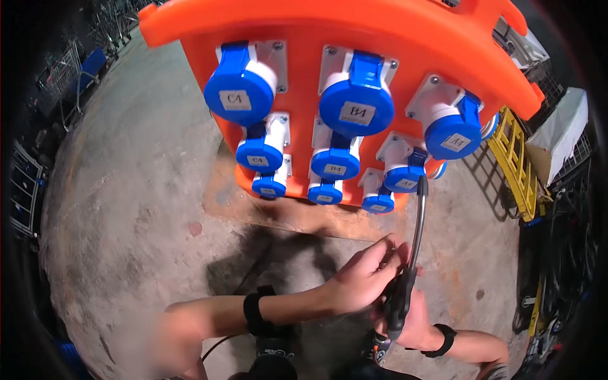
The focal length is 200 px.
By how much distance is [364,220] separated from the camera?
0.51 metres

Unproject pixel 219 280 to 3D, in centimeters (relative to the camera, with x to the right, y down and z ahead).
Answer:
(-27.5, 27.2, 53.3)

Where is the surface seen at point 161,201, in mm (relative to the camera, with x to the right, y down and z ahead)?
(-571, 24, 612)

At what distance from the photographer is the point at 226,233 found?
59.4 centimetres

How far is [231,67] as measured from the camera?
0.401 feet

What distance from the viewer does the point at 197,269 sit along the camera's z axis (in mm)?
540

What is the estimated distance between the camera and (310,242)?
0.61 m

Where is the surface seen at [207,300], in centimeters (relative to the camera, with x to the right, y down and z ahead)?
(-13.2, 14.1, 20.9)

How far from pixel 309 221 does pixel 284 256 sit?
0.17m

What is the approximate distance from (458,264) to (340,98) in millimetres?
844

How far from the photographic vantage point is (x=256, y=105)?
0.16 meters

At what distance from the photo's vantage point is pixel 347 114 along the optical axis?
15.5 centimetres

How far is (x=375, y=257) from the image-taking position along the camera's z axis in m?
0.20

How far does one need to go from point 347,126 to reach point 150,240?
0.78 m

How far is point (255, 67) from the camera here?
134mm
